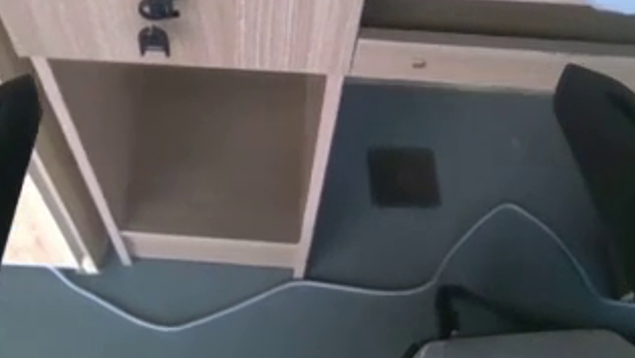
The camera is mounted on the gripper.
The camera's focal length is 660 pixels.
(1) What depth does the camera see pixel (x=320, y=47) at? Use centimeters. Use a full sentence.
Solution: In camera coordinates, pixel (x=320, y=47) has a depth of 55.0 centimeters.
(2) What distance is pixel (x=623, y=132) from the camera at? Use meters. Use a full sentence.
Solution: Pixel (x=623, y=132) is at a depth of 0.117 meters.
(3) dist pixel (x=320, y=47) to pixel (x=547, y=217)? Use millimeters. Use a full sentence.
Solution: Measured in 3D, the distance from pixel (x=320, y=47) to pixel (x=547, y=217) is 750 millimeters.
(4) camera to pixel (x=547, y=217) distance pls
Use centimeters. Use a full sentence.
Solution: The depth of pixel (x=547, y=217) is 117.9 centimeters.
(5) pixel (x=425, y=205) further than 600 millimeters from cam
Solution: yes
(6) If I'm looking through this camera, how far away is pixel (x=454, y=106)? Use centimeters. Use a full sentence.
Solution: The camera sees pixel (x=454, y=106) at a depth of 126.3 centimeters.
